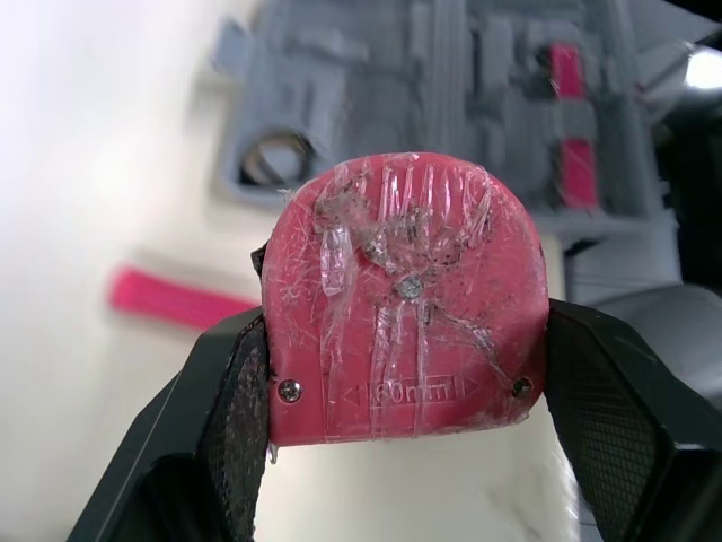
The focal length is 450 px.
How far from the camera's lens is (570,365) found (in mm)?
83

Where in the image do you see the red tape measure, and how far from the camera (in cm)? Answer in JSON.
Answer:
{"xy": [406, 306], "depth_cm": 9.0}

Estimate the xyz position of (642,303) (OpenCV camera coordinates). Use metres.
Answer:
(0.167, 0.019, 0.268)

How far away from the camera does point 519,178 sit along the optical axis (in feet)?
0.85

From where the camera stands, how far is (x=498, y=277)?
0.09 m

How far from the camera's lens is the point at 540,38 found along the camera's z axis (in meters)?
0.29

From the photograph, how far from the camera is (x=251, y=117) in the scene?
26.0 cm

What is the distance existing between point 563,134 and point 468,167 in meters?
0.20

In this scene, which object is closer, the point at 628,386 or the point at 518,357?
the point at 628,386

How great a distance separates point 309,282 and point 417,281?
0.02 m

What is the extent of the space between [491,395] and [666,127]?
0.924ft

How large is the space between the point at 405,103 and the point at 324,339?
21.9 centimetres

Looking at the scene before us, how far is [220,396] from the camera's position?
0.07m

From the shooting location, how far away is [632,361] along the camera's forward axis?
68 mm

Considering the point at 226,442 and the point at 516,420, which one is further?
the point at 516,420

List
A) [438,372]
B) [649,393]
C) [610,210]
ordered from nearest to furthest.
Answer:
[649,393] < [438,372] < [610,210]

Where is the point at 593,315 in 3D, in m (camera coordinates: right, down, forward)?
(0.043, 0.008, 0.084)

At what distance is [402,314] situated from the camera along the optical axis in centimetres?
9.0
